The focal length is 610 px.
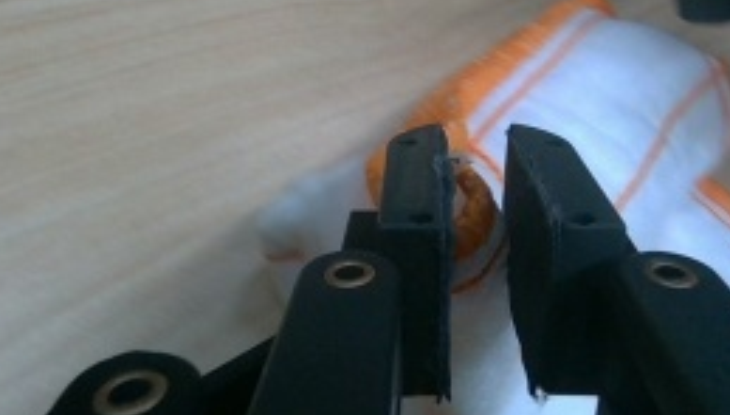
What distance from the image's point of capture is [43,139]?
0.500 ft

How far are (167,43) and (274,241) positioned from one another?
0.231ft

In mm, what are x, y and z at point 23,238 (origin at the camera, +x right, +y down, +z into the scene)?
(-74, 6, 140)

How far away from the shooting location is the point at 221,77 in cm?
17.4

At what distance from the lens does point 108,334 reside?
0.134 meters

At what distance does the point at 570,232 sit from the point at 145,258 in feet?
0.338

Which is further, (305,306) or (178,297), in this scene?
(178,297)

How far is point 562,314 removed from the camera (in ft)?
0.243

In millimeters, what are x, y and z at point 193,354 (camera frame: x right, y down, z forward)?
(-36, 31, 135)

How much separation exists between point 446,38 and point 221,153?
0.294ft

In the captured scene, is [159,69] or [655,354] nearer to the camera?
[655,354]

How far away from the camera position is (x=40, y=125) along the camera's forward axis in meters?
0.154

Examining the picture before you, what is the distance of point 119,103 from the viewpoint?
16.2 centimetres

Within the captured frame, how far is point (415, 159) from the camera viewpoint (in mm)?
91

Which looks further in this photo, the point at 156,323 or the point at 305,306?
the point at 156,323

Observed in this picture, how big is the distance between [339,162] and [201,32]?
0.190ft

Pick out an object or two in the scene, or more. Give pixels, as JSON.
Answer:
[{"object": "orange hem", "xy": [469, 215]}]

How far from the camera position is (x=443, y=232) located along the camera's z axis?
0.257ft
